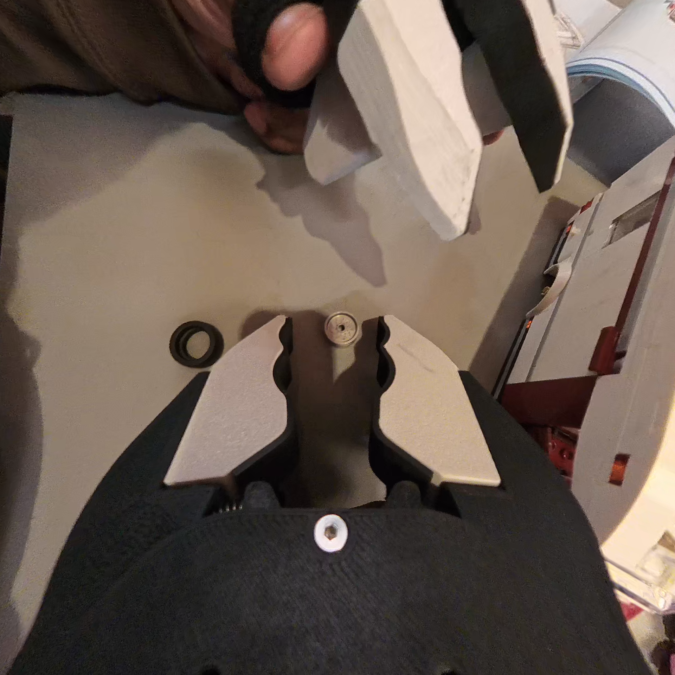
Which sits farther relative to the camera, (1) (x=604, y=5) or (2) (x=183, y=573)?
(1) (x=604, y=5)

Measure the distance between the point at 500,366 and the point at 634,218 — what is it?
0.08 m

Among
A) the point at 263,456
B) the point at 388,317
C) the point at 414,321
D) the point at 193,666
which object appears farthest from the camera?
the point at 414,321

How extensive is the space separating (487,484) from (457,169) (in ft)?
0.25

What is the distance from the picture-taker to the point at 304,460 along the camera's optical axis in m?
0.14

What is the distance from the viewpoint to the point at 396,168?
7.7 centimetres

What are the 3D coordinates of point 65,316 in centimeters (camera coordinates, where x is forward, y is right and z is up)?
(15.2, -14.6, 1.1)

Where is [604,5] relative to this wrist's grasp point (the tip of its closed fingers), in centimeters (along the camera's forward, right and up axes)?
(5.7, 19.1, 22.8)

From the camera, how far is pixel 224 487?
6.2cm

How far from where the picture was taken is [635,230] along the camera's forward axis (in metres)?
0.11

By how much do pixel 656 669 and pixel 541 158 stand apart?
22.1cm

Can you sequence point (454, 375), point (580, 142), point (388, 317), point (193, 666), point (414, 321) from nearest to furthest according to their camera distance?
point (193, 666) < point (454, 375) < point (388, 317) < point (414, 321) < point (580, 142)

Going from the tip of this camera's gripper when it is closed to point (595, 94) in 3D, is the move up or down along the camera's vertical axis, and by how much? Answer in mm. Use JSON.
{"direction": "up", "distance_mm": 156}

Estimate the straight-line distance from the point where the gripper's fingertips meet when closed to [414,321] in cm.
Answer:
4.4

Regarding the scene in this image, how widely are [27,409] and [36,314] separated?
1.97 inches

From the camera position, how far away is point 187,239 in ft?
0.54

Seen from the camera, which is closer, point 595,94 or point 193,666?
point 193,666

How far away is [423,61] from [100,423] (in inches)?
7.43

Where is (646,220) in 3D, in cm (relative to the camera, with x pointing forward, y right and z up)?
(10.6, 11.6, 4.4)

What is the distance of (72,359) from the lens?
0.483 feet

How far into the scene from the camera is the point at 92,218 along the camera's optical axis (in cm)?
16.5

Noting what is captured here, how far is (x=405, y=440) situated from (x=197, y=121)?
0.739 ft

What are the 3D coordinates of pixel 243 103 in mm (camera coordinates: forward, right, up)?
(162, -54, 134)

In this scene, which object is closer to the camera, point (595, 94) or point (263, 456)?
point (263, 456)

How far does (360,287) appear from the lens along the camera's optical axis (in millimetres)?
159

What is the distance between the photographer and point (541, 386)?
0.11 meters

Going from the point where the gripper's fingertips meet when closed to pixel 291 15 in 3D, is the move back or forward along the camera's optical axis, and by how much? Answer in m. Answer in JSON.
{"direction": "back", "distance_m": 0.073}
